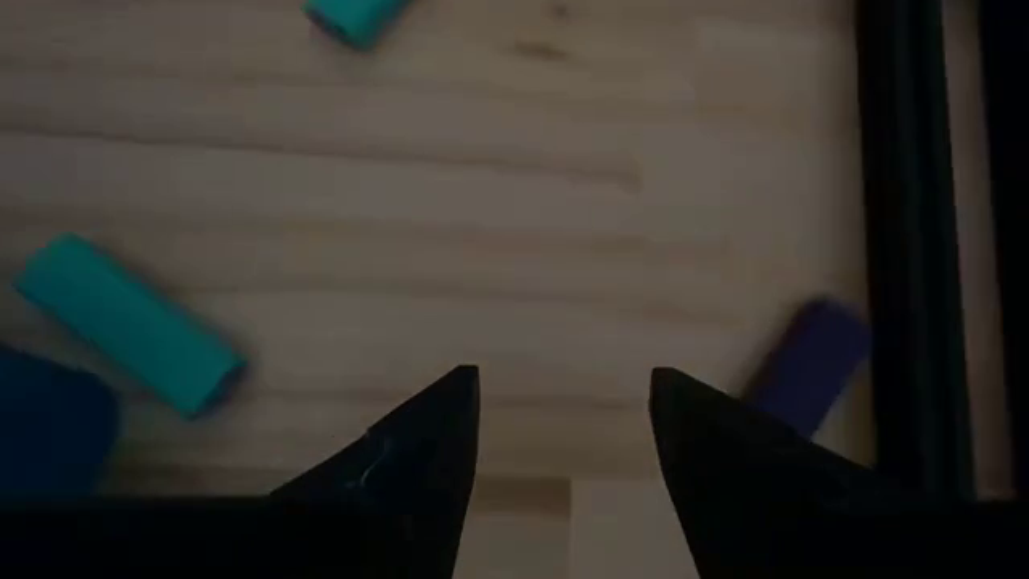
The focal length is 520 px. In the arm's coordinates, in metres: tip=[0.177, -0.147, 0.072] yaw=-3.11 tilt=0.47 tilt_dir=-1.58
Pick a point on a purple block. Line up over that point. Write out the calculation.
Purple block: at (812, 362)
Where the gripper would land: (540, 365)
Error right in the picture ≈ 0.098 m
Error up in the picture ≈ 0.001 m
Picture right, in the arm's axes = (cos(yaw), sin(yaw)) = (cos(-3.11), sin(-3.11)) = (-1.000, -0.032)
Picture up, in the arm's axes = (-sin(yaw), cos(yaw)) = (0.032, -1.000)
Move = error right * picture right + error up * picture up = 0.098 * (-1.000, -0.032) + 0.001 * (0.032, -1.000) = (-0.098, -0.004) m
Goal = tip + move = (0.177, -0.147) + (-0.098, -0.004) = (0.079, -0.151) m
Distance to move = sqrt((-0.098)^2 + (-0.004)^2) = 0.098 m
Lined up before the move (within 0.02 m)? 0.098 >= 0.02, so no
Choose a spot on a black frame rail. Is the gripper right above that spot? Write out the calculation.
Black frame rail: at (909, 242)
Where the gripper would land: (540, 365)
Error right in the picture ≈ 0.139 m
Error up in the picture ≈ 0.047 m
Picture right, in the arm's axes = (cos(yaw), sin(yaw)) = (cos(-3.11), sin(-3.11)) = (-1.000, -0.032)
Picture up, in the arm's axes = (-sin(yaw), cos(yaw)) = (0.032, -1.000)
Move = error right * picture right + error up * picture up = 0.139 * (-1.000, -0.032) + 0.047 * (0.032, -1.000) = (-0.137, -0.051) m
Goal = tip + move = (0.177, -0.147) + (-0.137, -0.051) = (0.040, -0.198) m
Distance to move = sqrt((-0.137)^2 + (-0.051)^2) = 0.146 m
Lined up (within 0.02 m)? 0.146 >= 0.02, so no
